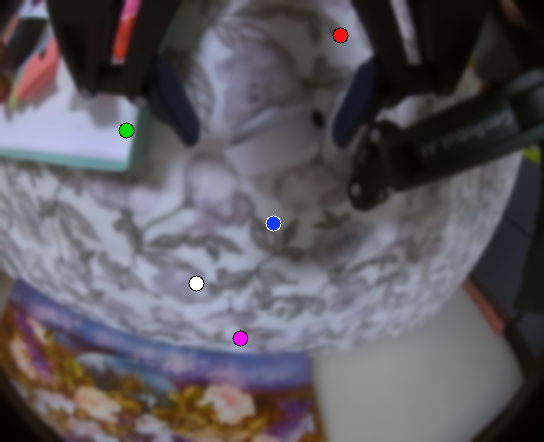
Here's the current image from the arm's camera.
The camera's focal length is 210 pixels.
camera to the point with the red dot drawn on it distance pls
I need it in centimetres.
approximately 11cm

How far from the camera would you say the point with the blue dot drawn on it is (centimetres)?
approximately 17cm

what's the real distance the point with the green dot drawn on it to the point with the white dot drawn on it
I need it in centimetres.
approximately 15cm

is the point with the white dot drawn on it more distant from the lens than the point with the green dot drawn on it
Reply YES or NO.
YES

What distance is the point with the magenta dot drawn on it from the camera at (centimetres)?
approximately 25cm

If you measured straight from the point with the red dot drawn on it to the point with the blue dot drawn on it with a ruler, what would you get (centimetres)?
approximately 16cm

